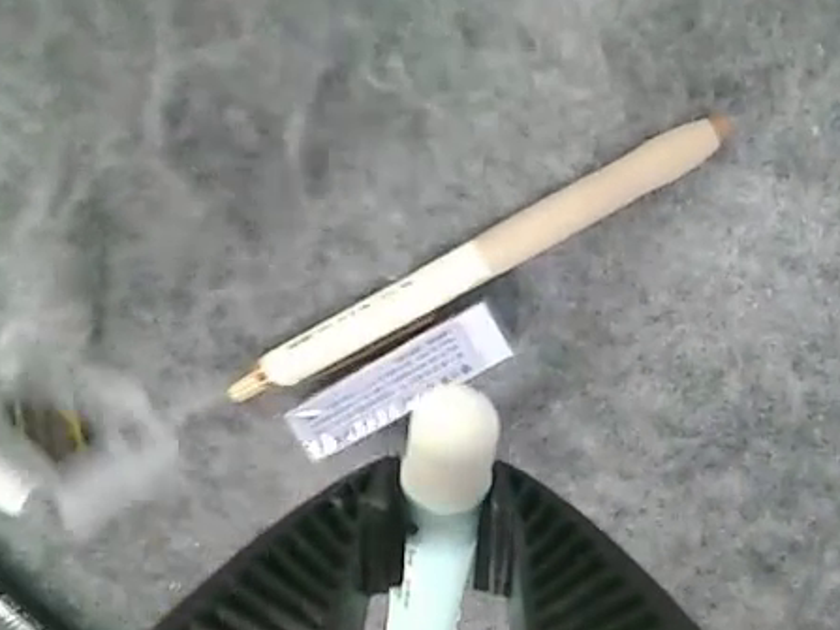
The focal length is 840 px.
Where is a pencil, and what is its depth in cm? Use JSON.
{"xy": [480, 258], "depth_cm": 21.4}
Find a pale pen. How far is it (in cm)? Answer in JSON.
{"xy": [444, 444], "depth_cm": 12.1}
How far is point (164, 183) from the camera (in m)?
0.221
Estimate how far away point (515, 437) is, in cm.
23.4
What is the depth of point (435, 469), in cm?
12.3
